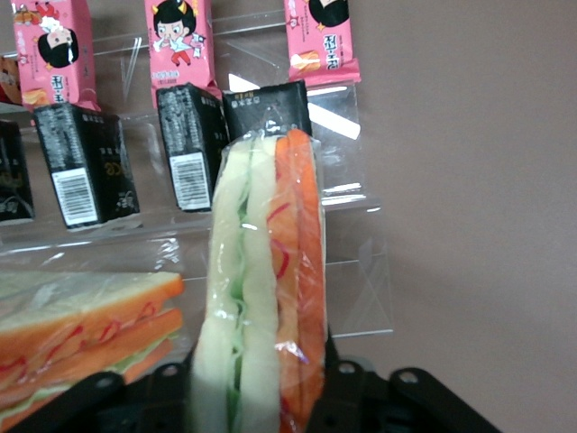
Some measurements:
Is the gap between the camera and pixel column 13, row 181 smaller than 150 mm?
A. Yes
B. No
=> B
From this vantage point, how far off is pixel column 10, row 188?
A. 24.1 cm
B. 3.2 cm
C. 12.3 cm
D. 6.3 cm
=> A
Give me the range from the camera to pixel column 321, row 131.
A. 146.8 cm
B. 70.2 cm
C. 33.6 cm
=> C
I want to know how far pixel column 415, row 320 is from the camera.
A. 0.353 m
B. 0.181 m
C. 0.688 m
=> A
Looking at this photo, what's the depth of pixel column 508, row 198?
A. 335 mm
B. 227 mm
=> A
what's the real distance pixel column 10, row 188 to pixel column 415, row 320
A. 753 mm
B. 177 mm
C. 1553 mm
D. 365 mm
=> D
